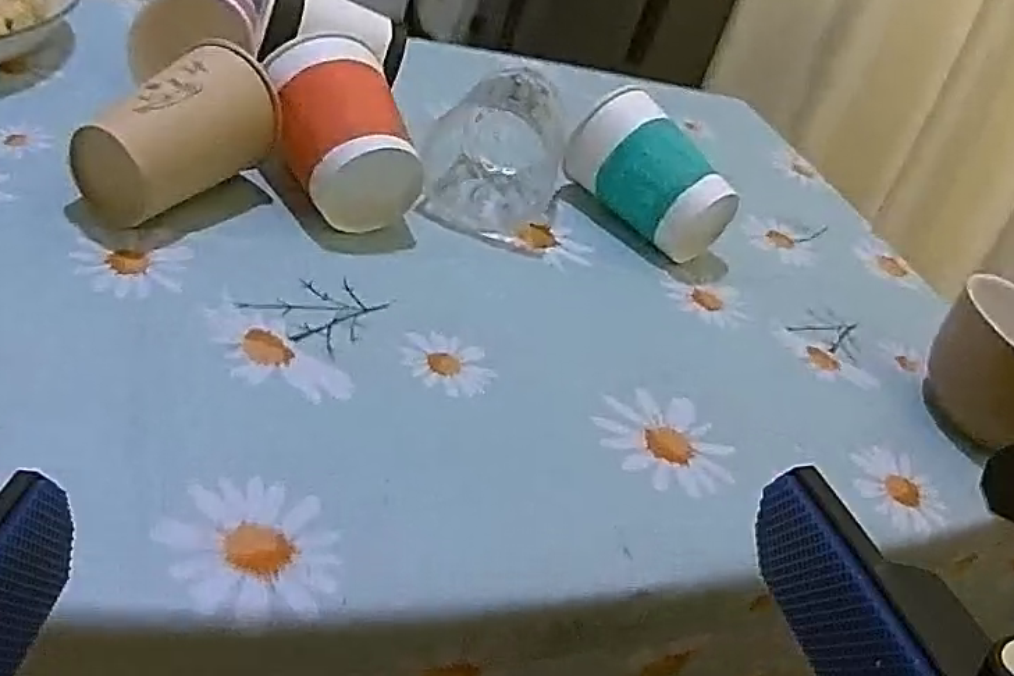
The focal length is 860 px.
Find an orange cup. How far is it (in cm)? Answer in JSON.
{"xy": [342, 142], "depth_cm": 40.4}
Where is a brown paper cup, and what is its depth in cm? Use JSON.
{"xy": [195, 123], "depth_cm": 37.8}
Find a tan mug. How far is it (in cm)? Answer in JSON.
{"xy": [1007, 362], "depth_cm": 37.6}
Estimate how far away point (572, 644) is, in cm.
29.0
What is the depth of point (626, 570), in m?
0.29
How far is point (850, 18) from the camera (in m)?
1.24
